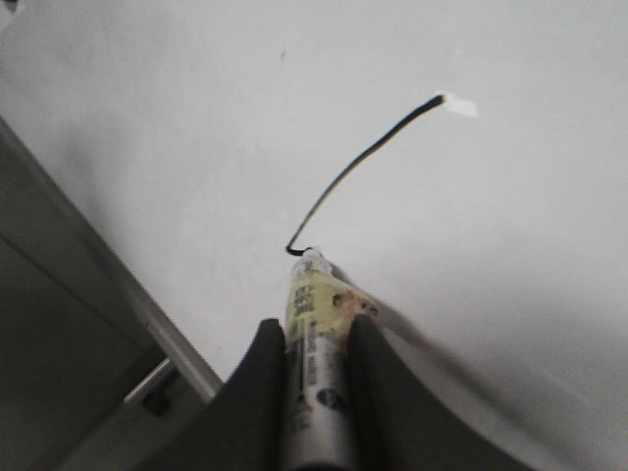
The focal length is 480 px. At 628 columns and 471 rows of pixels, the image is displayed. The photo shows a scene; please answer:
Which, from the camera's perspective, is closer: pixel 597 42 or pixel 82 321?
pixel 597 42

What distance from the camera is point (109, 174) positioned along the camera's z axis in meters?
0.358

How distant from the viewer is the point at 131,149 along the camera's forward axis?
0.324 metres

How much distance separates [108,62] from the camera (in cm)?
33.9

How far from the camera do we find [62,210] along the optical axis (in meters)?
0.431

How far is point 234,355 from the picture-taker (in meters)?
0.256

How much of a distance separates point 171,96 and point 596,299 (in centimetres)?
23.5

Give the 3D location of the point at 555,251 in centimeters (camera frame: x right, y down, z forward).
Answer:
(6.4, 0.7, 13.0)

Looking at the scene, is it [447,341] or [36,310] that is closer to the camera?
[447,341]

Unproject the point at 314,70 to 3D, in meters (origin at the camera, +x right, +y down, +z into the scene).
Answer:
(-0.001, -0.061, 0.188)

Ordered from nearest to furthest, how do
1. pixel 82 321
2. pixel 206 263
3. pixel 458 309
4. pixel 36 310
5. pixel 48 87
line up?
pixel 458 309, pixel 206 263, pixel 48 87, pixel 36 310, pixel 82 321

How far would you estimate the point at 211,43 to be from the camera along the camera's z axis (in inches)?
9.41

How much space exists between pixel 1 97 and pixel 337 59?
57.5 cm

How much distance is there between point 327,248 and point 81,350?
1.101m

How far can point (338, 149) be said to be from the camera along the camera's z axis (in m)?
0.184

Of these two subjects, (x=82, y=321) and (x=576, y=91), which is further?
(x=82, y=321)

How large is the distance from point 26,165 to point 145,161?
0.267 meters

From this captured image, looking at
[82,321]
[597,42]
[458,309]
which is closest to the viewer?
[597,42]

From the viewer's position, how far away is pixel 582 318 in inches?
5.02

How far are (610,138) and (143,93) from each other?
0.869 ft

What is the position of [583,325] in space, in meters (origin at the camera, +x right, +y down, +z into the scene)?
(0.070, 0.026, 0.127)

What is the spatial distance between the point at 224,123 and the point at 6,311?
91.8 centimetres

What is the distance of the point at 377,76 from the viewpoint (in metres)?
0.166
